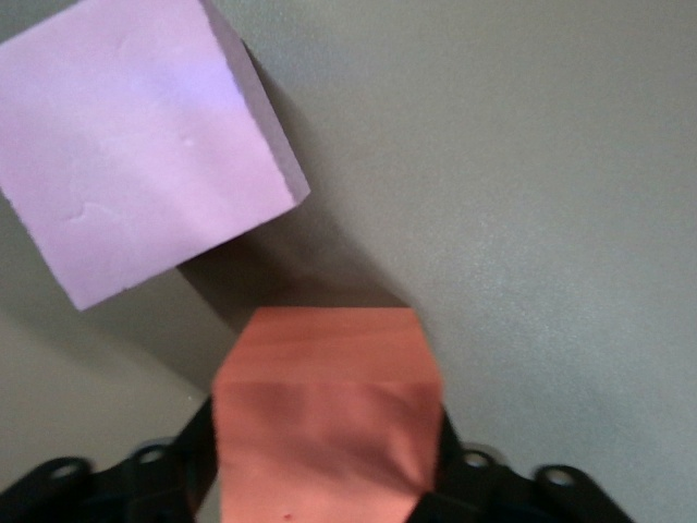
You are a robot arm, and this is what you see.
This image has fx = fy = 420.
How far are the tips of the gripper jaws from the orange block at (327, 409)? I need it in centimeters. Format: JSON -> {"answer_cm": 6.2}
